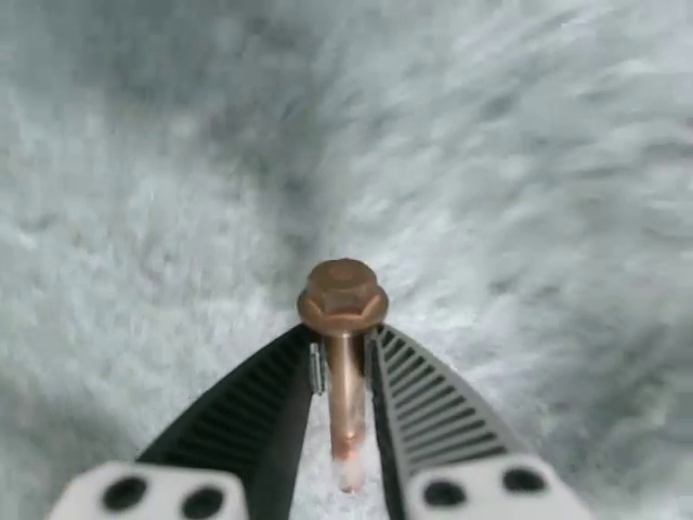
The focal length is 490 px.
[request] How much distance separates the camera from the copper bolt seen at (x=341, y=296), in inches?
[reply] 4.5 in.
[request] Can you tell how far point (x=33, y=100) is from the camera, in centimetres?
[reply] 14.1 cm.
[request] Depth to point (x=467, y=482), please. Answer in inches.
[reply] 2.9 in.
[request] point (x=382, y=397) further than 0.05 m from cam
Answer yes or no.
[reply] Yes.
